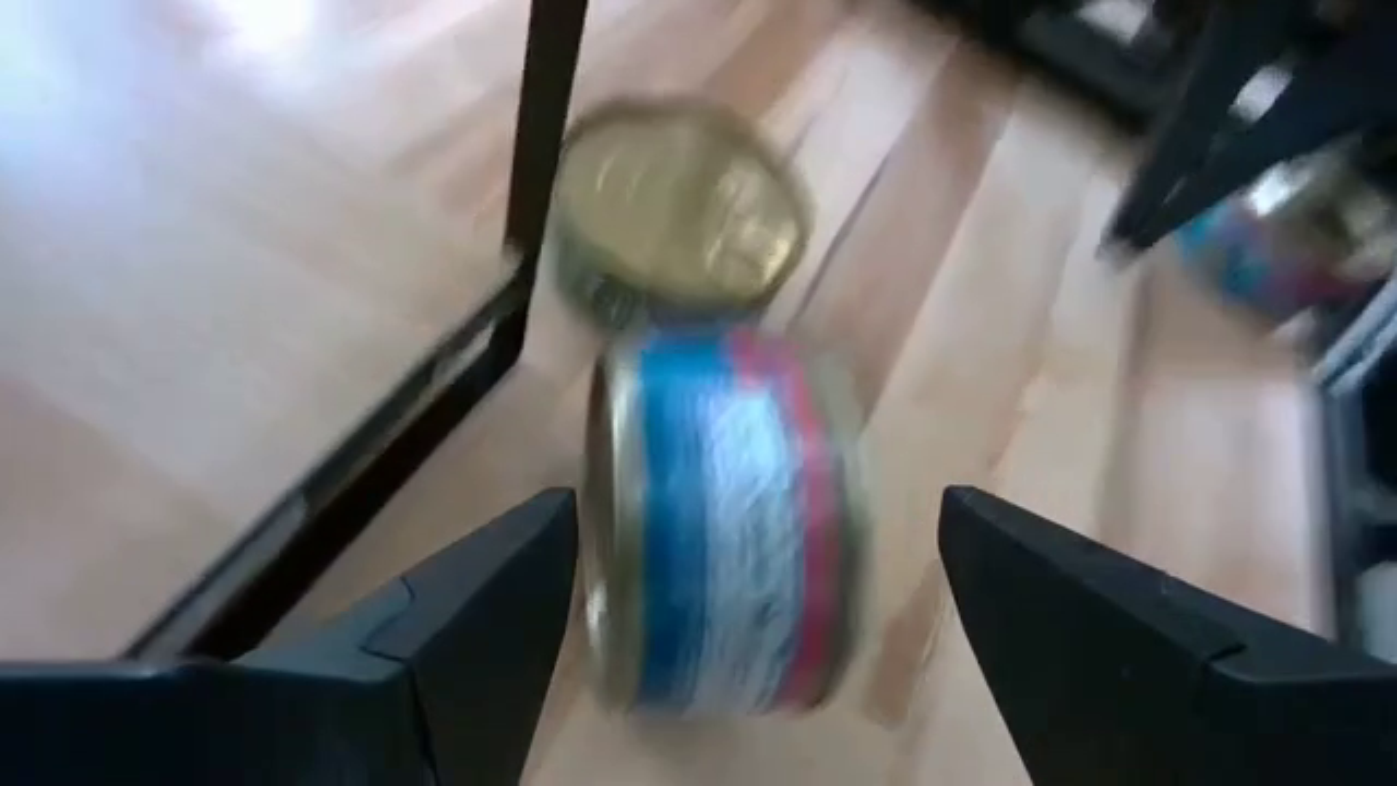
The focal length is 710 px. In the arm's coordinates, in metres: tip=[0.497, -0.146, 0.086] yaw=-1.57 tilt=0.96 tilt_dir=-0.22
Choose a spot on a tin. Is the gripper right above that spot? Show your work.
Tin: at (725, 509)
Spot straight below the gripper: (733, 559)
Gap right in the picture ≈ -0.002 m
Gap up in the picture ≈ 0.008 m
Picture right, in the arm's axes = (cos(yaw), sin(yaw)) = (cos(-1.57), sin(-1.57)) = (0.001, -1.000)
Picture up, in the arm's axes = (-sin(yaw), cos(yaw)) = (1.000, 0.001)
Move = gap right * picture right + gap up * picture up = -0.002 * (0.001, -1.000) + 0.008 * (1.000, 0.001) = (0.008, 0.002) m
New position = tip + move = (0.497, -0.146) + (0.008, 0.002) = (0.505, -0.144) m
Length of the move = sqrt(0.008^2 + 0.002^2) = 0.008 m
Lined up (within 0.02 m)? 0.008 < 0.02, so yes
